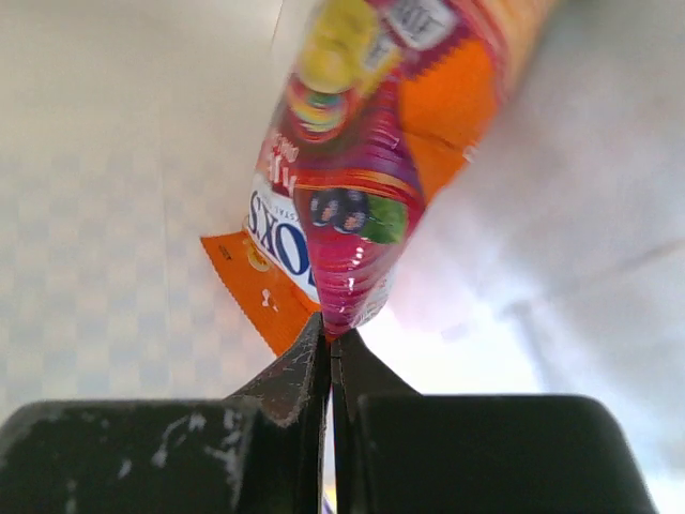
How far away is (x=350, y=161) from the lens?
110 mm

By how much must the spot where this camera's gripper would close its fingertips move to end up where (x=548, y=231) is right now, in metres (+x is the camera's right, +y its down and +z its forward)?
(0.079, -0.031, 0.004)

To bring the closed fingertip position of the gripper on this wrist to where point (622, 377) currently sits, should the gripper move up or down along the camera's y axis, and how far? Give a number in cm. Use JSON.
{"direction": "down", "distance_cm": 2.1}

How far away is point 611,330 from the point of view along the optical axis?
0.473 feet

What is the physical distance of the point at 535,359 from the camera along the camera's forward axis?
0.576ft

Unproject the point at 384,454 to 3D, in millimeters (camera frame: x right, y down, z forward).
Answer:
(3, 15, 31)

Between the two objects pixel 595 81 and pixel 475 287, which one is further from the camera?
pixel 475 287

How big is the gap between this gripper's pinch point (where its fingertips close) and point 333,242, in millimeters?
44

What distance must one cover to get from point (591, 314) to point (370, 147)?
103mm

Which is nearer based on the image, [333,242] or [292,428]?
[292,428]

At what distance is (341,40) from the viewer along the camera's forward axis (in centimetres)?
11.5

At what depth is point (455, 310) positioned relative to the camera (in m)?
0.207

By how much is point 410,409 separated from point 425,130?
3.53 inches

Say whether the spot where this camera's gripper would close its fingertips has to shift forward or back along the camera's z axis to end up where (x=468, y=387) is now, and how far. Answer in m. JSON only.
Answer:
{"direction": "forward", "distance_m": 0.068}

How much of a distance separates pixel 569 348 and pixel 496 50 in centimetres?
11.4

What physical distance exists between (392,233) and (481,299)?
0.096 meters

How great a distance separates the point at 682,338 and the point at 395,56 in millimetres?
120

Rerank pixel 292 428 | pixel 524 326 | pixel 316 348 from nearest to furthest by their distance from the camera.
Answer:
pixel 292 428 < pixel 316 348 < pixel 524 326

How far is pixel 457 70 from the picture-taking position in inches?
4.14

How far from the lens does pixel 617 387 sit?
149 mm

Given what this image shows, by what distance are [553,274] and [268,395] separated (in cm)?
12.4

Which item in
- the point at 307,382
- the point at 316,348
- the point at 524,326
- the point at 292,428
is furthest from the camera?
the point at 524,326

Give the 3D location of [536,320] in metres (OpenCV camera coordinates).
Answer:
(0.079, 0.024, 0.169)

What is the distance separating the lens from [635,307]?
0.444 feet

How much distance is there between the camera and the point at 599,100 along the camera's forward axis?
12.6 cm

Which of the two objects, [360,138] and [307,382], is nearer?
[307,382]

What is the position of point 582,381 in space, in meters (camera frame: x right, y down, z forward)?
(0.092, 0.047, 0.160)
